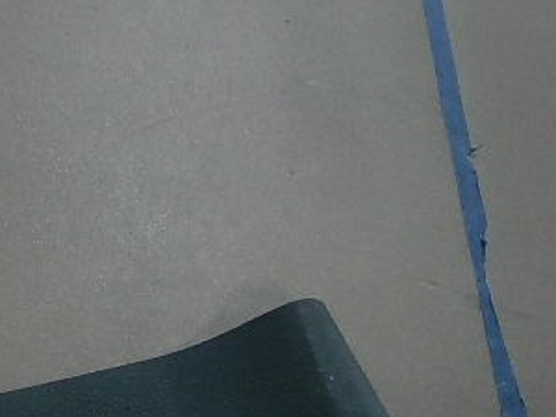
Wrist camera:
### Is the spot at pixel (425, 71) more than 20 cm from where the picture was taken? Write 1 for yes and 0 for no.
1

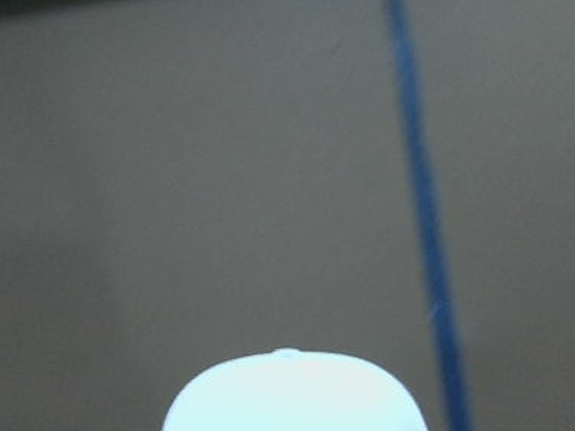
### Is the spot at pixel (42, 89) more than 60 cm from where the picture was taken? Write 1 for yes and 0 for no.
0

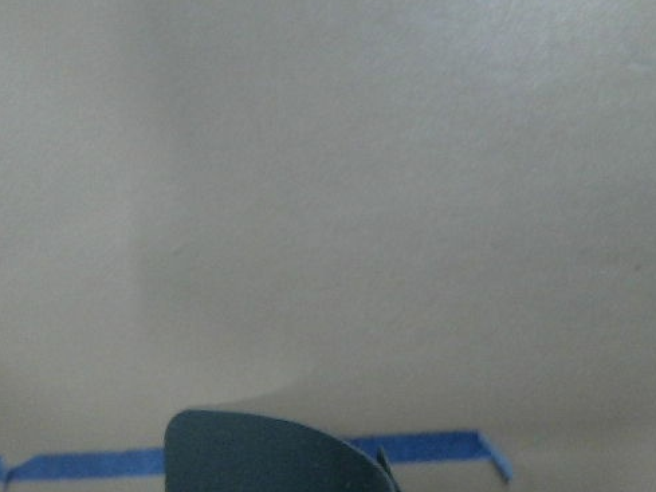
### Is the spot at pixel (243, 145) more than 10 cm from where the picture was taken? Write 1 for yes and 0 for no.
1

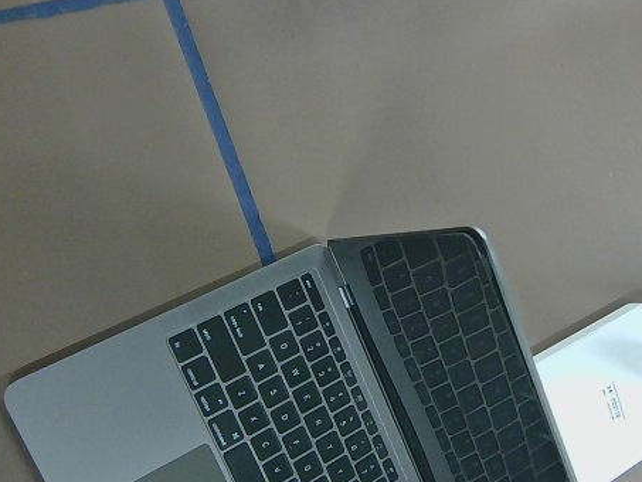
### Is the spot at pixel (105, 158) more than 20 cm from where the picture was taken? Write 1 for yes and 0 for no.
1

